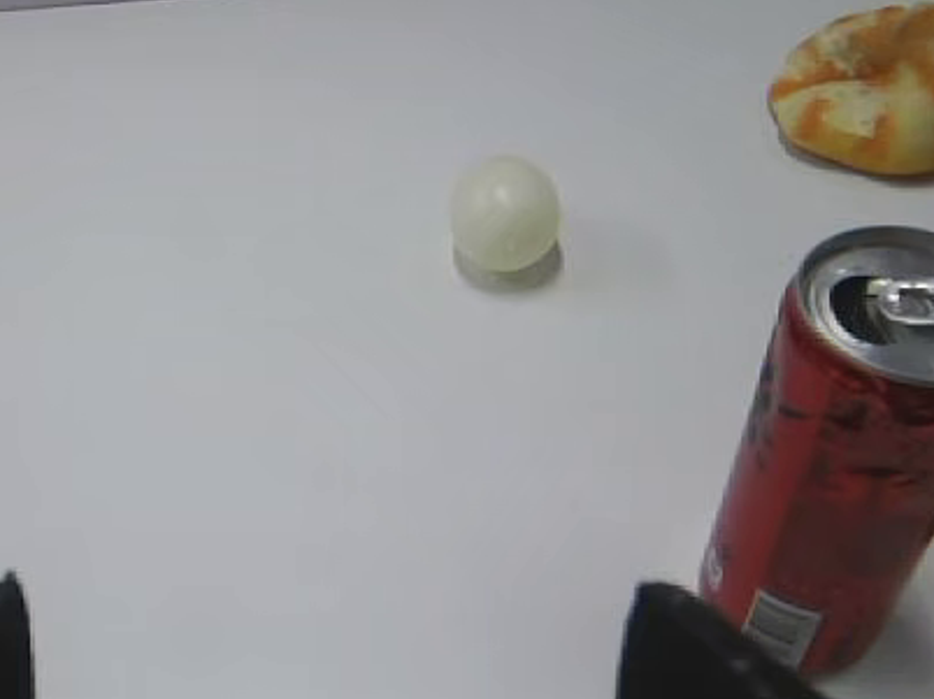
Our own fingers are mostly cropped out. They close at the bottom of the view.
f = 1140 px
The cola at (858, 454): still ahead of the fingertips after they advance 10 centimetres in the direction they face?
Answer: yes
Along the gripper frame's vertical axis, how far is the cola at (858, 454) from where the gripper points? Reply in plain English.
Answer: In the tool frame, the vertical correction needed to align with the cola at (858, 454) is 4.8 centimetres down.
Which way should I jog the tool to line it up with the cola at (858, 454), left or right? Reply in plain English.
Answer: Relative to the end effector, the cola at (858, 454) falls on the right.
